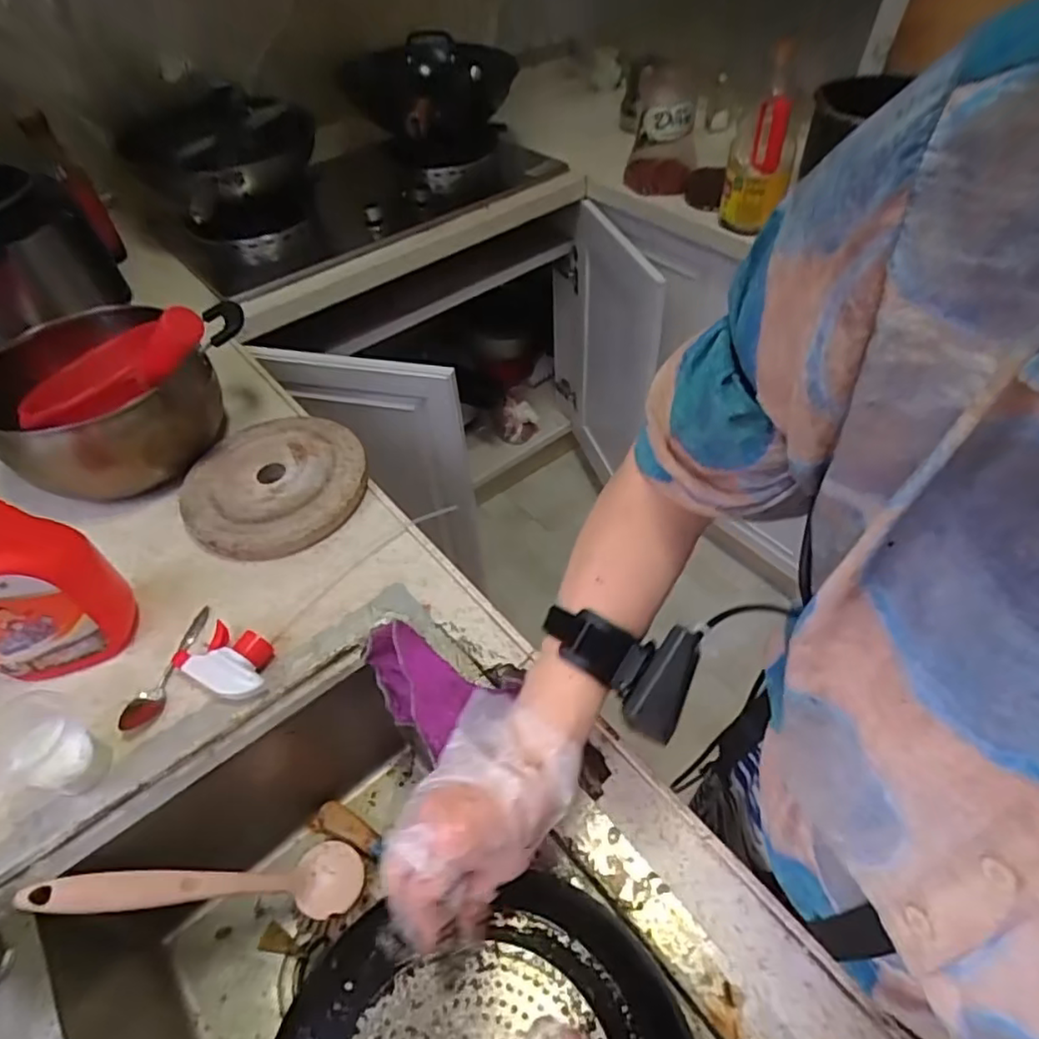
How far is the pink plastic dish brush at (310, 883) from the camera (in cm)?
54.1
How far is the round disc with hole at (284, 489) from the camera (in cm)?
74.0
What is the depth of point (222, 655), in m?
0.56
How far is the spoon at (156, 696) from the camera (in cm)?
58.5
